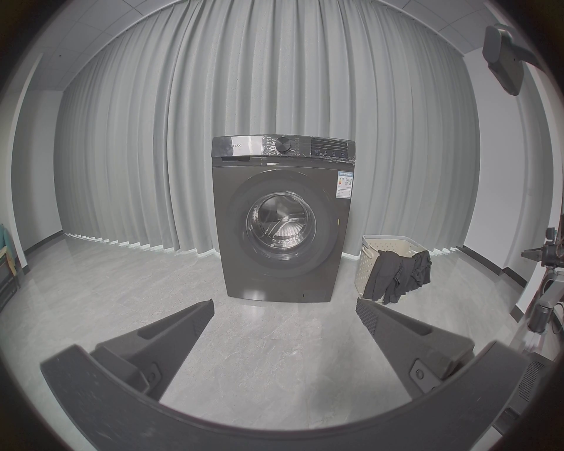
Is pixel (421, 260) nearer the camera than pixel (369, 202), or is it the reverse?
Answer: Pixel (421, 260)
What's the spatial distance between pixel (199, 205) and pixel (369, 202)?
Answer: About 55in
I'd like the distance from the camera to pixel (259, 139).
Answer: About 21in
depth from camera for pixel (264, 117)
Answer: About 37in
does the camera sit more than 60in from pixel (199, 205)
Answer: No
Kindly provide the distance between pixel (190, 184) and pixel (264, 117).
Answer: About 30in
